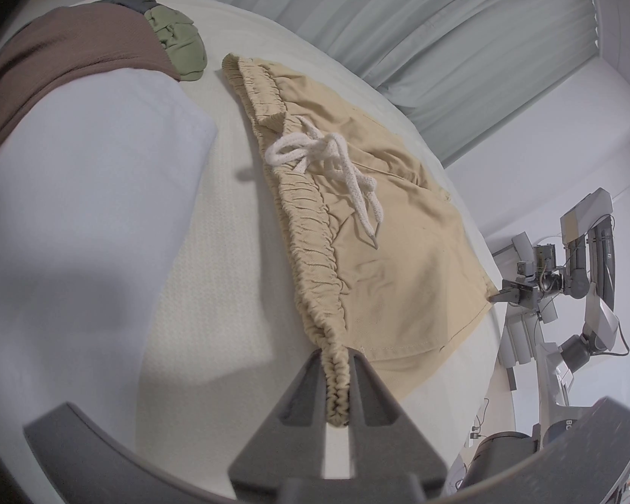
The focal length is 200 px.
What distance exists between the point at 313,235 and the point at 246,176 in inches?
2.51

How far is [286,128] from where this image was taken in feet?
0.43

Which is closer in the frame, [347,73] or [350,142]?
[350,142]

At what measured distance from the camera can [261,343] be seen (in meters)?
0.08

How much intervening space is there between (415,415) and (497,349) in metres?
0.41

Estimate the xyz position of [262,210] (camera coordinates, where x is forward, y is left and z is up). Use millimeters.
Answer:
(121, 34, 26)

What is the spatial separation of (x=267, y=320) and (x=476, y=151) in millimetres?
2369

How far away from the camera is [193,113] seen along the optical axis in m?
0.10

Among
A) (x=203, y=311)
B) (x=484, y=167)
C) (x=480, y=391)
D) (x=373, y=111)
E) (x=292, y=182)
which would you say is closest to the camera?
(x=203, y=311)

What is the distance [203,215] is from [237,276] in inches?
1.56

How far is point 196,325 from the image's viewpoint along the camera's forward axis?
72 millimetres

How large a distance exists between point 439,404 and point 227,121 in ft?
1.01

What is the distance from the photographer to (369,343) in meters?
0.12

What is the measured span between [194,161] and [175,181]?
0.069 ft

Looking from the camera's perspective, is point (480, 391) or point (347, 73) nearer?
point (480, 391)

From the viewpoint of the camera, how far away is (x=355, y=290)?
0.12 metres

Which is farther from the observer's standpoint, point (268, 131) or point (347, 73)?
point (347, 73)

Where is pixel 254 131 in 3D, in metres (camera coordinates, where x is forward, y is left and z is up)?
(0.138, 0.049, 0.095)

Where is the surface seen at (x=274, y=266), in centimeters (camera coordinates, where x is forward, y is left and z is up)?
(10.7, 2.2, -0.8)

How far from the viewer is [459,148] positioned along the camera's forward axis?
1.50 metres

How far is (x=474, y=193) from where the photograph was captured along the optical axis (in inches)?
63.35

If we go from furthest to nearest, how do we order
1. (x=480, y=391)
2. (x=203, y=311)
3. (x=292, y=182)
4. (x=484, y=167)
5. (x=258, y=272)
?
1. (x=484, y=167)
2. (x=480, y=391)
3. (x=292, y=182)
4. (x=258, y=272)
5. (x=203, y=311)

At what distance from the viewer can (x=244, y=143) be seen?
137mm
